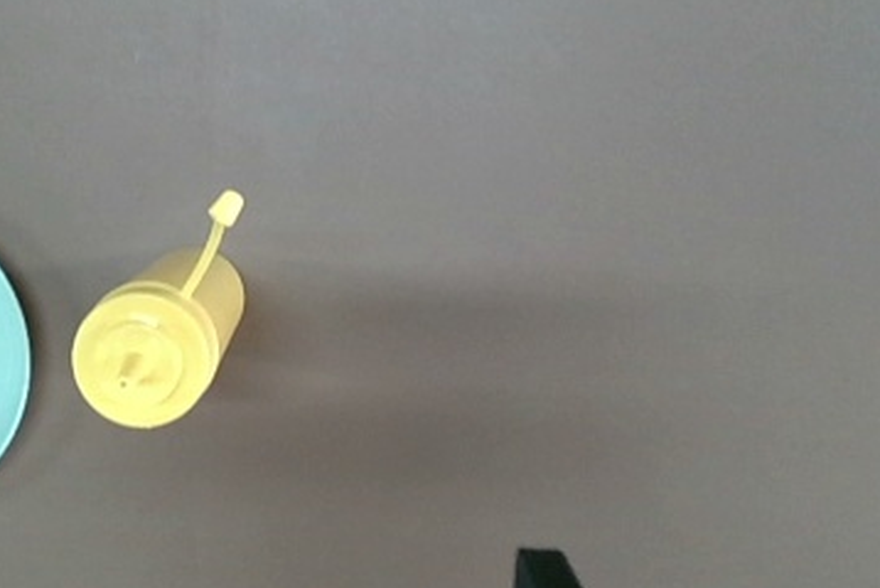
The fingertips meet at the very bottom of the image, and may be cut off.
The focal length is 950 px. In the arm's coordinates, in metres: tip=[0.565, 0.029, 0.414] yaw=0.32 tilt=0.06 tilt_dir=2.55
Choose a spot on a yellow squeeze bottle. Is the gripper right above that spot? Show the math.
Yellow squeeze bottle: at (148, 345)
Where the gripper would land: (307, 276)
Error right in the picture ≈ -0.064 m
Error up in the picture ≈ -0.008 m
Picture right, in the arm's axes = (cos(yaw), sin(yaw)) = (cos(0.32), sin(0.32)) = (0.949, 0.315)
Picture up, in the arm's axes = (-sin(yaw), cos(yaw)) = (-0.315, 0.949)
Move = error right * picture right + error up * picture up = -0.064 * (0.949, 0.315) + (-0.008) * (-0.315, 0.949) = (-0.058, -0.028) m
Target = tip + move = (0.565, 0.029) + (-0.058, -0.028) = (0.507, 0.001) m
Distance to move = sqrt((-0.058)^2 + (-0.028)^2) = 0.064 m
Lined up (within 0.02 m)? 0.064 >= 0.02, so no
